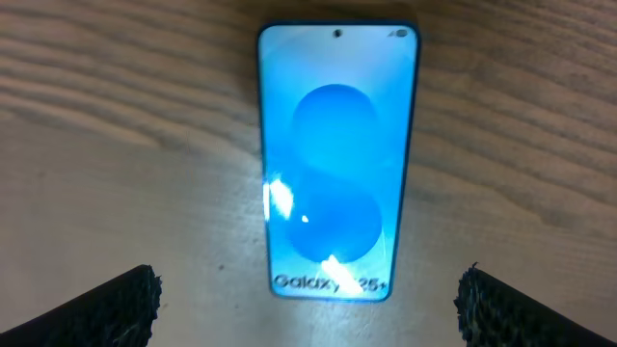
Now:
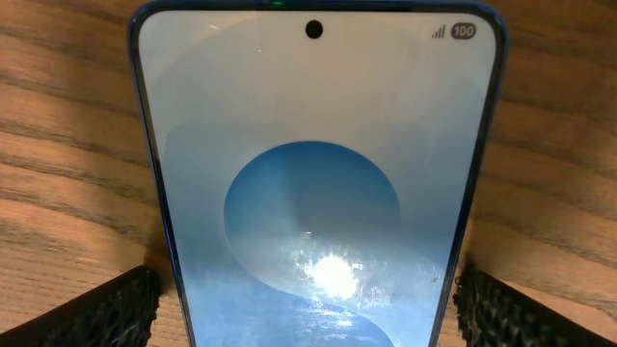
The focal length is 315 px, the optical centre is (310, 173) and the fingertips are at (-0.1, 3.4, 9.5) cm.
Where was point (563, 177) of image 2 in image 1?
[463, 108]
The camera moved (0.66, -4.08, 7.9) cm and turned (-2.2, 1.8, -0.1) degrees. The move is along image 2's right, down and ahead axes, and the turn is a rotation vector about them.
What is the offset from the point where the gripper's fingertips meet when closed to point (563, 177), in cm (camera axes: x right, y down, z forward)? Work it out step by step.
Same point in image 1: (463, 108)
Lens distortion: small
Without the rotation = (463, 108) rotated by (2.2, -1.8, 0.1) degrees = (452, 97)
Disparity in x = 452 − 563 = -111 px
Pixels from centre = 452 − 310 = 142 px
Depth = (focal length × move right − pixels from centre × move ahead) ÷ disparity = (315 × 0.66 − 142 × 7.9) ÷ (-111) = (207.9 − 1121.8) ÷ (-111) = -913.9 ÷ (-111) = 8.2 cm
Right of the camera = (x − centre x) × depth ÷ focal length = (563 − 310) × 8.2 ÷ 315 = 6.6 cm
Down from the camera = (y − centre y) × depth ÷ focal length = (177 − 173) × 8.2 ÷ 315 = 0.1 cm
Offset = (right, down, depth) − fingertips = (6.6, 0.1, 8.2) − (-0.1, 3.4, 9.5) = (6.7, -3.3, -1.3) cm
Between the fingers? no
